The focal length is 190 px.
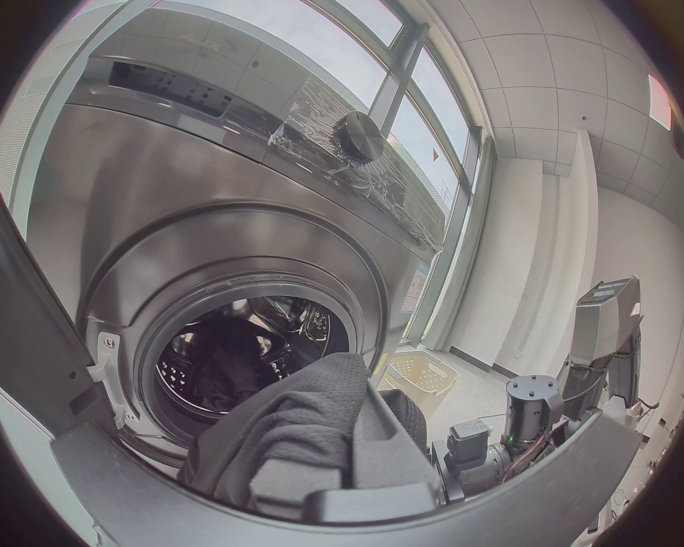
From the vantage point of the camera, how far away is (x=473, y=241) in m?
1.81

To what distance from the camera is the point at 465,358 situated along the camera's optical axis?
1828mm

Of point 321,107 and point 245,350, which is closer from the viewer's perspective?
point 321,107

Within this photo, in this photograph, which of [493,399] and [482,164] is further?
[482,164]

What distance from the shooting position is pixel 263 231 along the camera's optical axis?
161mm

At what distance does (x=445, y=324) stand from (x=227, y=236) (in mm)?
2195

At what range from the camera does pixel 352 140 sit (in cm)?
15.6

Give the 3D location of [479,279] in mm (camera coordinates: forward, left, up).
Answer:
(1834, -1593, -71)

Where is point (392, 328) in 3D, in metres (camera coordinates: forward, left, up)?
(0.350, -0.100, -0.109)

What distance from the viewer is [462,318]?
1.91 meters

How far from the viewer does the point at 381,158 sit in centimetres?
20.7

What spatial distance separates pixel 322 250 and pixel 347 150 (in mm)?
111

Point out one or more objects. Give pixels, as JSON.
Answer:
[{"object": "garment", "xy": [299, 421]}]

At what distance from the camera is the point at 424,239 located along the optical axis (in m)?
0.31

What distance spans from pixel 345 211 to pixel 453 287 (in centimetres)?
205.0

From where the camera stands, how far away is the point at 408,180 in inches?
10.04

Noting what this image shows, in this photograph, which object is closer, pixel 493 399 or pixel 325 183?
pixel 325 183

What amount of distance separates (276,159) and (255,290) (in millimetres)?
122
